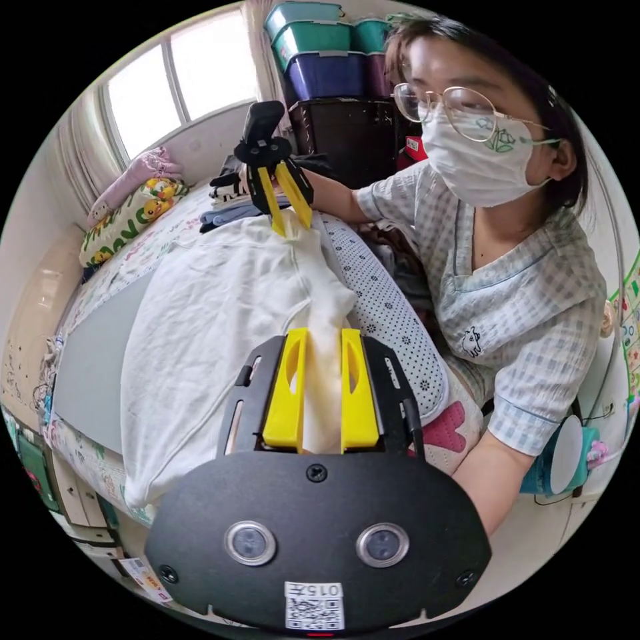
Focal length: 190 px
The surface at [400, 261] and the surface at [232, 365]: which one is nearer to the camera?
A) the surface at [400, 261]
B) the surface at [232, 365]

B

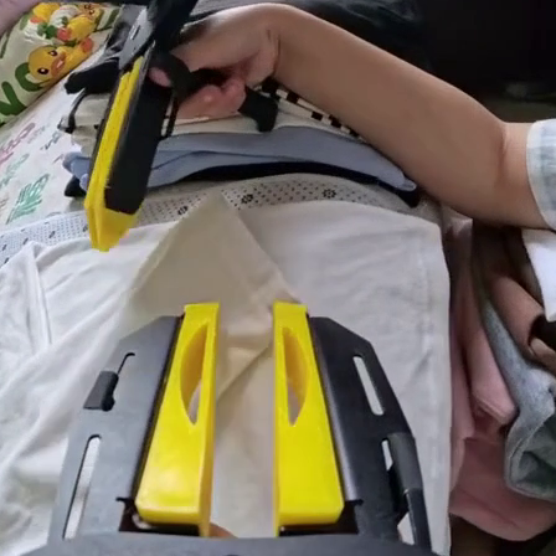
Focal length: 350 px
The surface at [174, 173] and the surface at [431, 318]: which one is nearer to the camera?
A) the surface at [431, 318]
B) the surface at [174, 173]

A

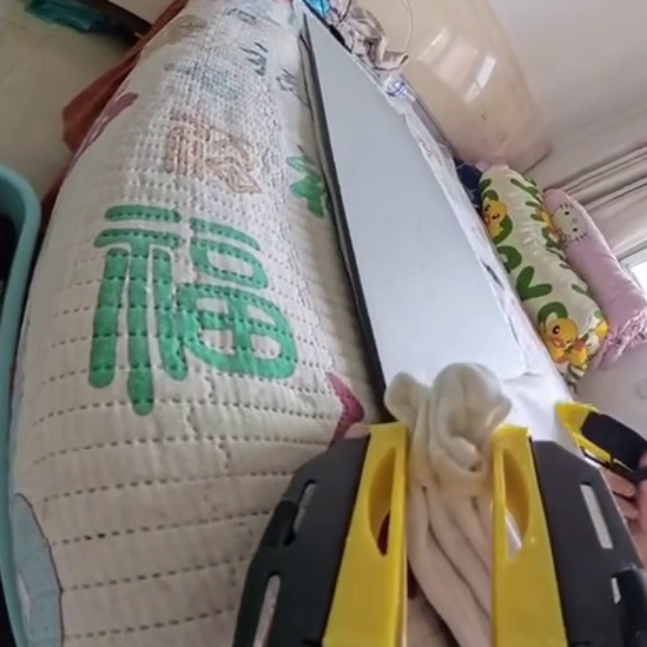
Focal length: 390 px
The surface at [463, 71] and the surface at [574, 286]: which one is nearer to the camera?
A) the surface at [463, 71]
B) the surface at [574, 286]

B

